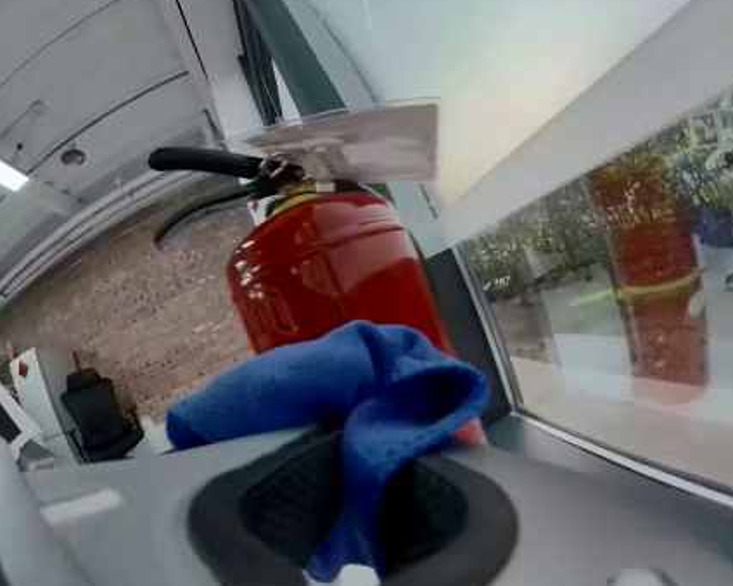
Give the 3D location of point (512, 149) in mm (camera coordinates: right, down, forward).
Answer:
(142, -139, 216)

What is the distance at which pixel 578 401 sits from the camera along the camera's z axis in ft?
1.019

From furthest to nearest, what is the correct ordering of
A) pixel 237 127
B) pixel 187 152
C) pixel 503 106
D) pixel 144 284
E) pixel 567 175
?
pixel 144 284
pixel 237 127
pixel 503 106
pixel 567 175
pixel 187 152

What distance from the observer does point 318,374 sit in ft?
0.331

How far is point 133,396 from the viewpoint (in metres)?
1.985

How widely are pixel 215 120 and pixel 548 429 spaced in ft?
9.378

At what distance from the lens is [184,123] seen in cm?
188.1

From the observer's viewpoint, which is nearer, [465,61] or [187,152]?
[187,152]

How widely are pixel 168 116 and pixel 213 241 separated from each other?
4.087 feet

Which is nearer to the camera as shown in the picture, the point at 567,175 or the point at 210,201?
the point at 210,201

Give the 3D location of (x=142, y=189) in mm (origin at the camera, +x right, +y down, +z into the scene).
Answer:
(-2128, -988, 1920)

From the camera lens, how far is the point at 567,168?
17.1cm

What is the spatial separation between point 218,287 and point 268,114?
5.407ft

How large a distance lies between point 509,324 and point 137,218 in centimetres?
324.9

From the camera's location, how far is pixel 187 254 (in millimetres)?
2221

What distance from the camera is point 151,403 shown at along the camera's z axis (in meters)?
2.019

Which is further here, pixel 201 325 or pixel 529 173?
pixel 201 325

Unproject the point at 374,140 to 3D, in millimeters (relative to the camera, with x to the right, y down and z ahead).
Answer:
(5, -99, 155)

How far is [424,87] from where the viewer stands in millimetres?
282

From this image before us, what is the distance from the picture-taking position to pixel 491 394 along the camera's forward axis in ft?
1.300

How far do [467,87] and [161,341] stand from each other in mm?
2886

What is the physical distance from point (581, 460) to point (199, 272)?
2.756 meters

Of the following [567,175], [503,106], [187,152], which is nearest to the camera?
[187,152]
